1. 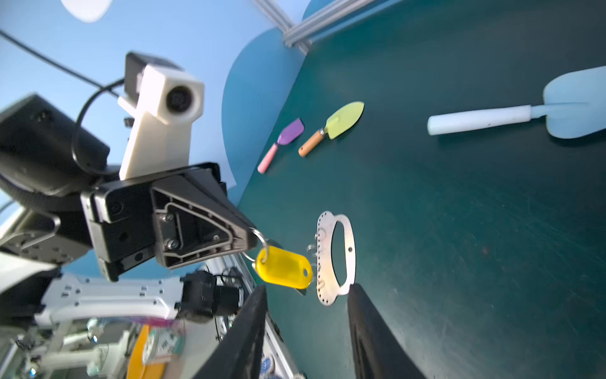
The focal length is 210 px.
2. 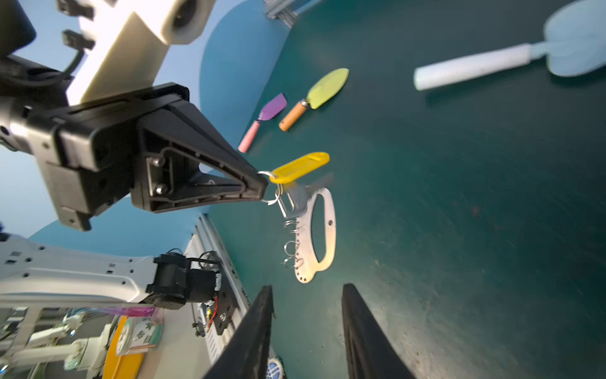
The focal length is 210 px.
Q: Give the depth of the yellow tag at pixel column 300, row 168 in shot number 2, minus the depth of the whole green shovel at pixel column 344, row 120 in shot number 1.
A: -328 mm
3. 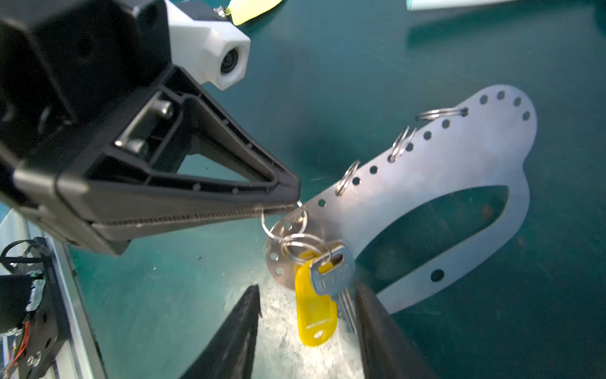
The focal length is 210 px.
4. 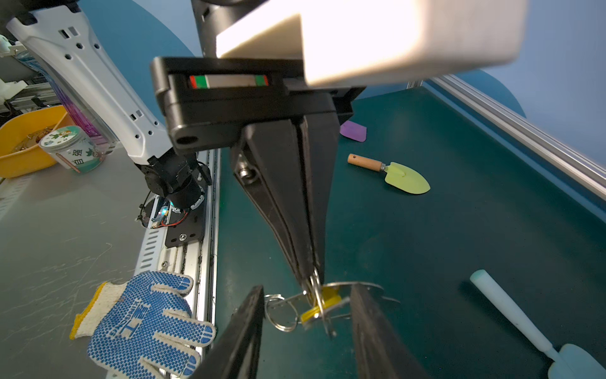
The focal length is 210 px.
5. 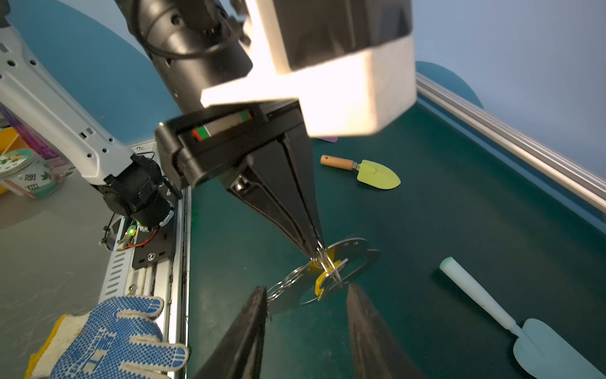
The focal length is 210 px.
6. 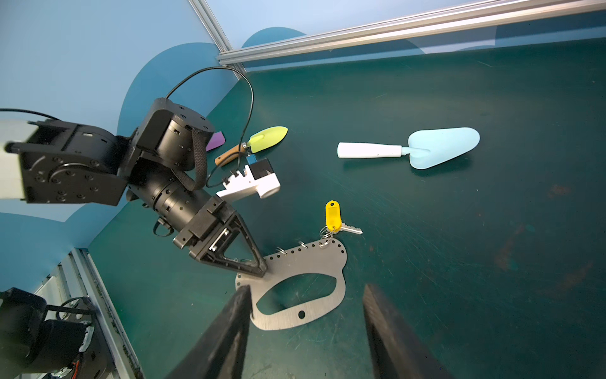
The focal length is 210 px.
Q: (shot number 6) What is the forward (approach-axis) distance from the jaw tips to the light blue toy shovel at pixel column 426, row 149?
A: around 241 mm
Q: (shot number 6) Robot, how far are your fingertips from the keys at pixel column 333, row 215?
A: around 233 mm
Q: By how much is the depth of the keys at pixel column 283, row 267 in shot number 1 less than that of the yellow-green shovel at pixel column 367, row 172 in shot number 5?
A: 350 mm
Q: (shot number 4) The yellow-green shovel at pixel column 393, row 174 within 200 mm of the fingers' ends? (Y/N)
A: N
